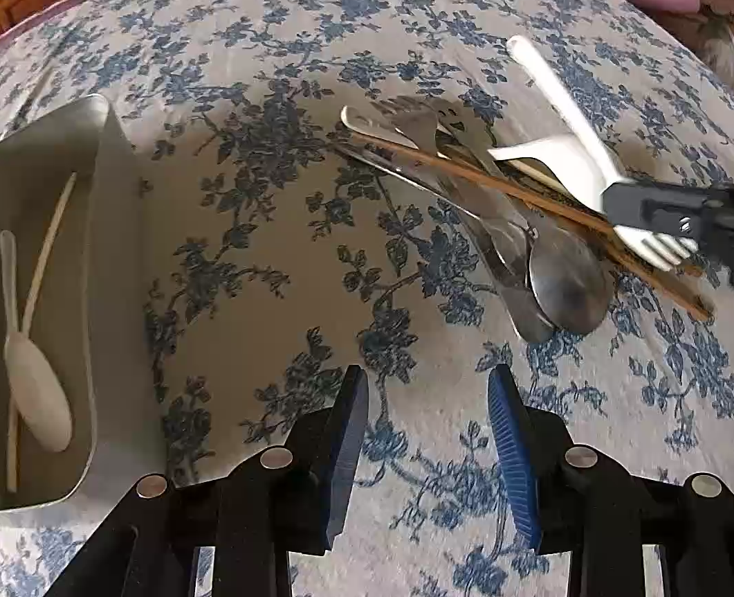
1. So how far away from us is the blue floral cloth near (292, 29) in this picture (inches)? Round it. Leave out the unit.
12
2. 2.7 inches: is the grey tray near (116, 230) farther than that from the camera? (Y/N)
Y
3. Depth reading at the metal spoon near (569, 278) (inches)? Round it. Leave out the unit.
7
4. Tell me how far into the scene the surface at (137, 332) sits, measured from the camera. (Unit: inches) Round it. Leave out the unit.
7
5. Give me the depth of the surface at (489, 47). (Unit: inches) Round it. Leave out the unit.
11
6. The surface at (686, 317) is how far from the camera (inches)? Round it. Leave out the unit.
7
